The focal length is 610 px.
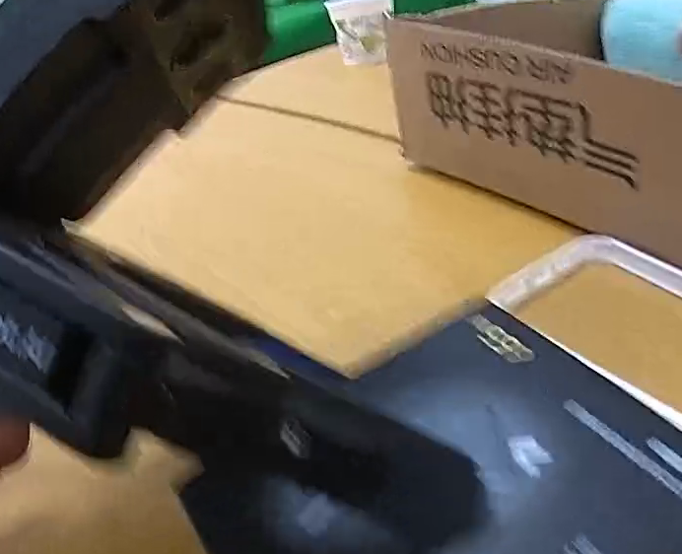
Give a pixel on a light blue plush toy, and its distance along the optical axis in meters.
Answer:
(677,32), 0.349 meters

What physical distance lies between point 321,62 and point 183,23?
1.938ft

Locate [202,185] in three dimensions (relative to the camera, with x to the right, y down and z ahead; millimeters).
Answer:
(-101, -70, 434)

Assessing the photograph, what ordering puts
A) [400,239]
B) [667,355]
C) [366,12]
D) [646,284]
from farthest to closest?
[366,12]
[400,239]
[646,284]
[667,355]

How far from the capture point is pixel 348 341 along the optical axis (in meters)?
0.24

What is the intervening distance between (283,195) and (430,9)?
3.656ft

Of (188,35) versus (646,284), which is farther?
(646,284)

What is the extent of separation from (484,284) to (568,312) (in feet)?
0.14

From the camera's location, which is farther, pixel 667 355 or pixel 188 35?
pixel 667 355

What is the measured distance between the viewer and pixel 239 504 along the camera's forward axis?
0.13 m

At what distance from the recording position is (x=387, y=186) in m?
0.36

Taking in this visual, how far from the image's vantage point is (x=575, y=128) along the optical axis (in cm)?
25.1

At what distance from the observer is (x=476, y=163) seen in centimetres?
31.7

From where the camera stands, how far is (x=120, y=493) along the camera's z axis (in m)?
0.21

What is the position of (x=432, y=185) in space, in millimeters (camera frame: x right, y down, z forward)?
(50, -53, 346)

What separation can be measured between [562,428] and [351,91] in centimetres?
47.8

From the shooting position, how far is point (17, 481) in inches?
9.10

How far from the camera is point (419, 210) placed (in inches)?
12.71
